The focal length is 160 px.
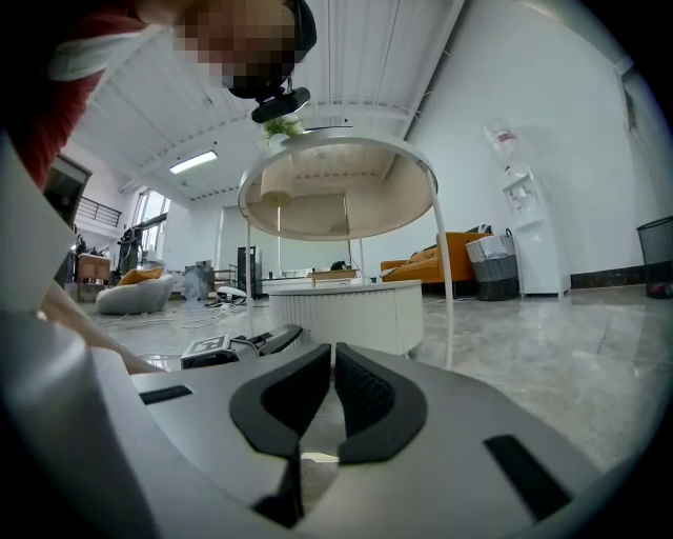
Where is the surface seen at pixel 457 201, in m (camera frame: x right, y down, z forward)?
(1.381, -0.756, 1.497)

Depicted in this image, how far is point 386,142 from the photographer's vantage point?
0.680ft

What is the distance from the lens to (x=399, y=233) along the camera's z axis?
317.3cm

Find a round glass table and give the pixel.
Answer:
(337, 195)

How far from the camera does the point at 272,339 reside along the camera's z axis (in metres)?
0.24

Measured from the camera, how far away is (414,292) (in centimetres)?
30.7

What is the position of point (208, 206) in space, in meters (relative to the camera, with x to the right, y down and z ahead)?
(-3.480, -1.640, 3.464)

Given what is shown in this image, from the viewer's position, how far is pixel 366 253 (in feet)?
11.39

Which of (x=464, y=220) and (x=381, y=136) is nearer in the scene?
(x=381, y=136)

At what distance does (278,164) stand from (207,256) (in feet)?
14.62

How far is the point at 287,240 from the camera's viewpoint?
360.6 centimetres

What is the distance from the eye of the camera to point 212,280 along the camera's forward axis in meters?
3.16

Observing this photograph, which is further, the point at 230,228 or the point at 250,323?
the point at 230,228

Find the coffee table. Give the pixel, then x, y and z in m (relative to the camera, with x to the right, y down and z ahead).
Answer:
[337, 312], at (-0.001, 0.074, 0.257)

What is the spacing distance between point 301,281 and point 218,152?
3118mm

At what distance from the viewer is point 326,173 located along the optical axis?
12.64 inches

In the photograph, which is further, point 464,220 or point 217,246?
point 217,246

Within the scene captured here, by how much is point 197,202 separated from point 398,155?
5.42 metres

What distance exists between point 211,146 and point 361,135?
3512mm
